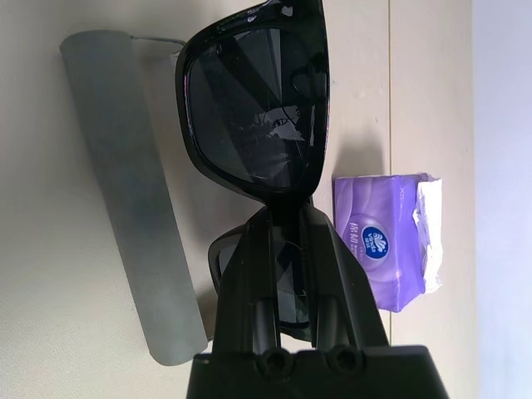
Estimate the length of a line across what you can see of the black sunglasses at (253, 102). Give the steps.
True size ≈ 5.2 cm
Opposite edges: (177, 102), (327, 102)
Size in the image = 327 − 177 = 150 px
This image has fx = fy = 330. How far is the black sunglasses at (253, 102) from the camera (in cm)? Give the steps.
Distance from the camera = focal length × true size / size in the image = 330 × 5.2 / 150 = 11.4 cm
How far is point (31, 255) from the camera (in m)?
0.14
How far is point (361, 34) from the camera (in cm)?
37.4
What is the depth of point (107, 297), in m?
0.16
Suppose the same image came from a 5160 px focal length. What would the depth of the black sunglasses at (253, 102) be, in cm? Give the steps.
Distance from the camera = focal length × true size / size in the image = 5160 × 5.2 / 150 = 178.9 cm
